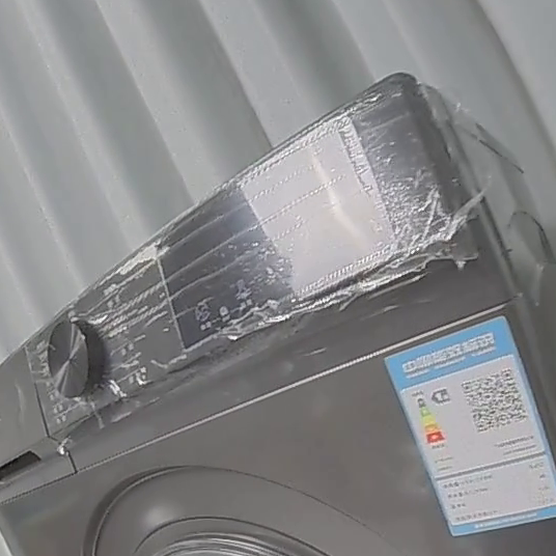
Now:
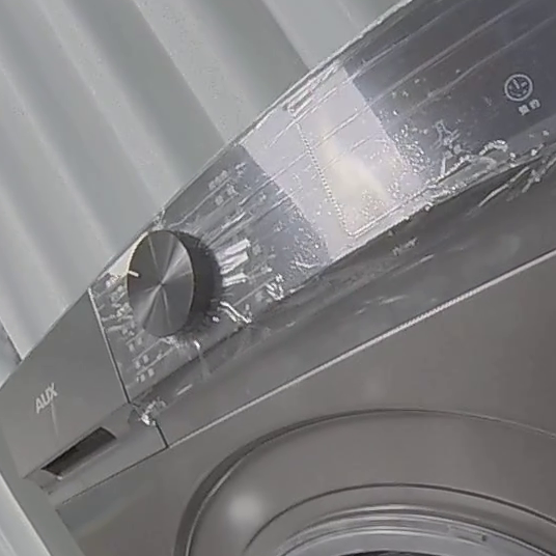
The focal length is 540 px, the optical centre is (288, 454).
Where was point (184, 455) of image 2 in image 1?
[89, 480]
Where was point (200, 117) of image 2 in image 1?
[167, 163]
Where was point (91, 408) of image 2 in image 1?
[23, 436]
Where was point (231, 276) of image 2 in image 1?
[115, 362]
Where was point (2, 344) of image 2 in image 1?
out of view
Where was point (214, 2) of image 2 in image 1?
[183, 53]
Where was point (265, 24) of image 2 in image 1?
[227, 77]
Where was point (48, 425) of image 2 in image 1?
out of view
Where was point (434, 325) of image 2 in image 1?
[242, 415]
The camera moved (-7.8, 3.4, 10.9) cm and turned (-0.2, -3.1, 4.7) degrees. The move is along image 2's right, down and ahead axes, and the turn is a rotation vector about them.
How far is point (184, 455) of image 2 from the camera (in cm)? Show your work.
In image 1: (89, 480)
Lens distortion: too large to triangulate
Estimated depth ≈ 35.8 cm
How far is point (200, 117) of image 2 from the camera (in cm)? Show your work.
In image 1: (167, 163)
Lens distortion: too large to triangulate
Estimated depth ≈ 85.2 cm
